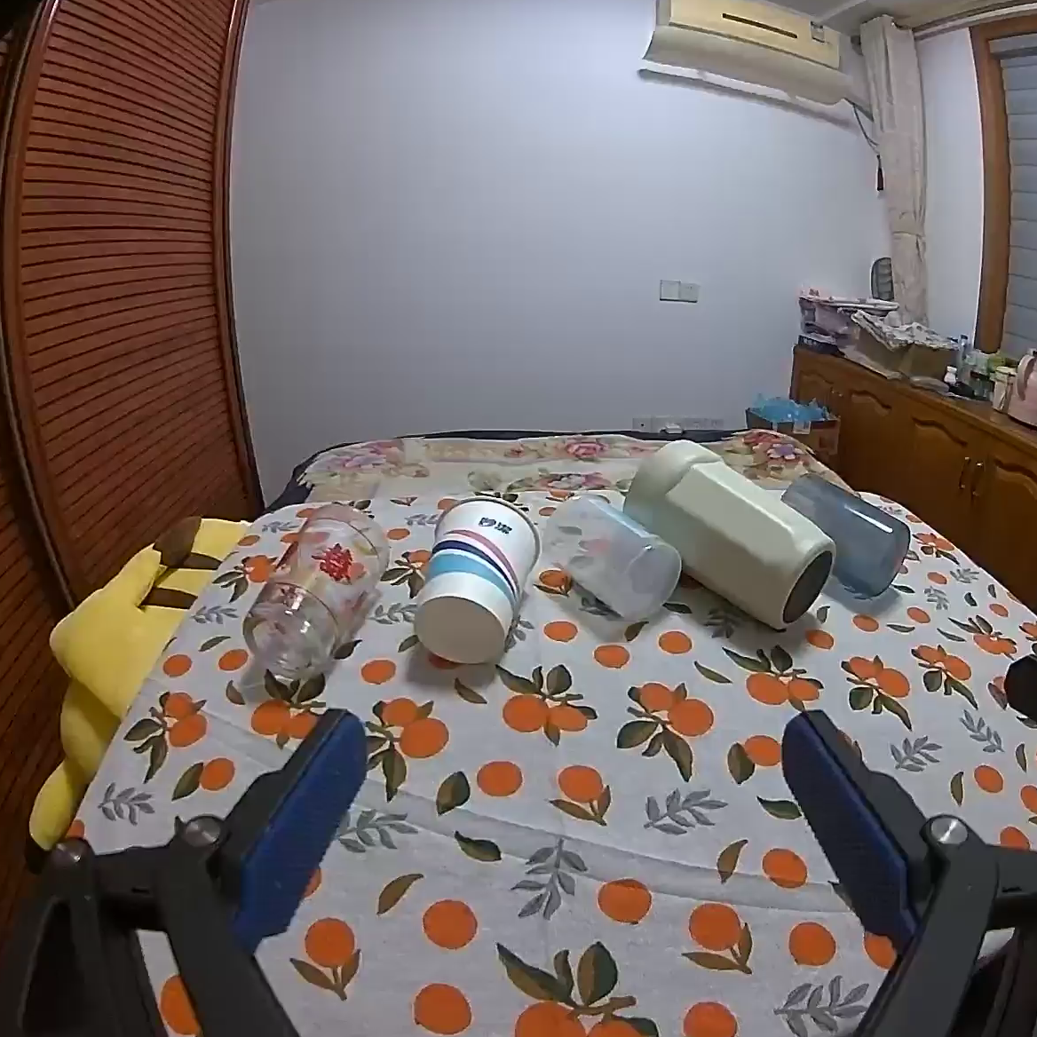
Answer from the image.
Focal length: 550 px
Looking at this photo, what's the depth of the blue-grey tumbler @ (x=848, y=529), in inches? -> 14.6 inches
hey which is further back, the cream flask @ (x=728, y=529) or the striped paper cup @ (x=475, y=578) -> The cream flask
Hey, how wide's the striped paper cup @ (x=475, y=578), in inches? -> 2.2 inches
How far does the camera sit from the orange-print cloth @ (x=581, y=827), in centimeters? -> 21.3 centimeters
